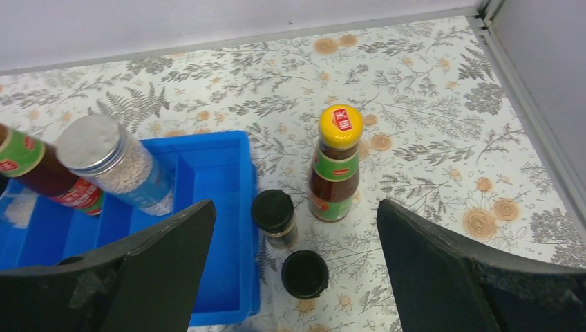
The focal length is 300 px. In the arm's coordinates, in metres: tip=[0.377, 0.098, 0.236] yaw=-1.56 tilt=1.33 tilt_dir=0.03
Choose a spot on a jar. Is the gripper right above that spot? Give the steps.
Jar: at (100, 151)
Where the gripper would land: (305, 253)
Error right in the picture ≈ -0.176 m
Error up in the picture ≈ 0.079 m
Picture right, in the arm's axes = (cos(yaw), sin(yaw)) = (cos(-1.56), sin(-1.56)) = (0.011, -1.000)
Picture up, in the arm's axes = (-sin(yaw), cos(yaw)) = (1.000, 0.011)
Move = error right × picture right + error up × picture up = -0.176 × (0.011, -1.000) + 0.079 × (1.000, 0.011) = (0.077, 0.177) m
Target = tip + move = (0.377, 0.098) + (0.077, 0.177) = (0.454, 0.275) m
Length of the move = √(0.077² + 0.177²) = 0.193 m
Lined up (within 0.02 m)? 0.193 ≥ 0.02, so no
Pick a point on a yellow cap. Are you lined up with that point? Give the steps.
Yellow cap: at (341, 120)
Where the gripper would land: (305, 253)
Error right in the picture ≈ 0.031 m
Error up in the picture ≈ 0.079 m
Picture right, in the arm's axes = (cos(yaw), sin(yaw)) = (cos(-1.56), sin(-1.56)) = (0.011, -1.000)
Picture up, in the arm's axes = (-sin(yaw), cos(yaw)) = (1.000, 0.011)
Move = error right × picture right + error up × picture up = 0.031 × (0.011, -1.000) + 0.079 × (1.000, 0.011) = (0.079, -0.030) m
Target = tip + move = (0.377, 0.098) + (0.079, -0.030) = (0.456, 0.068) m
Length of the move = √(0.079² + (-0.030)²) = 0.085 m
Lined up (within 0.02 m)? 0.085 ≥ 0.02, so no
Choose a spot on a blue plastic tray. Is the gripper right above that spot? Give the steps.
Blue plastic tray: at (208, 160)
Where the gripper would land: (305, 253)
Error right in the picture ≈ -0.126 m
Error up in the picture ≈ 0.129 m
Picture right, in the arm's axes = (cos(yaw), sin(yaw)) = (cos(-1.56), sin(-1.56)) = (0.011, -1.000)
Picture up, in the arm's axes = (-sin(yaw), cos(yaw)) = (1.000, 0.011)
Move = error right × picture right + error up × picture up = -0.126 × (0.011, -1.000) + 0.129 × (1.000, 0.011) = (0.128, 0.127) m
Target = tip + move = (0.377, 0.098) + (0.128, 0.127) = (0.505, 0.225) m
Length of the move = √(0.128² + 0.127²) = 0.180 m
Lined up (within 0.02 m)? 0.180 ≥ 0.02, so no
